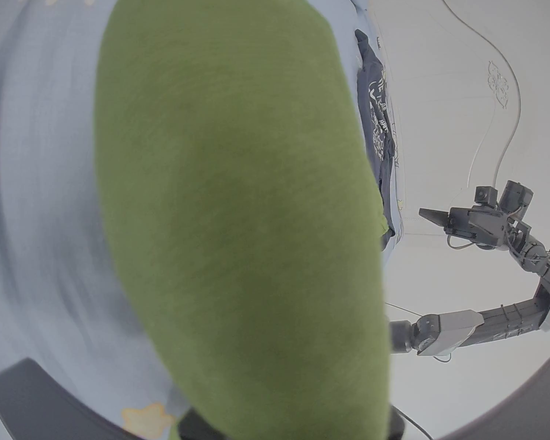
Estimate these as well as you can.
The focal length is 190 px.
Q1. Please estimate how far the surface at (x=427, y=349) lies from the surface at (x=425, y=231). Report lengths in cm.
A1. Roughly 59 centimetres.

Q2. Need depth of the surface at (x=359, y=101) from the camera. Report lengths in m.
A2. Roughly 0.33 metres.

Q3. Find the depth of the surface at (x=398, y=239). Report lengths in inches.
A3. Roughly 30 inches.

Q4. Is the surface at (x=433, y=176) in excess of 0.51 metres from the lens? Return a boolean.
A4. True

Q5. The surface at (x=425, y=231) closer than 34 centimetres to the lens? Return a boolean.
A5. False

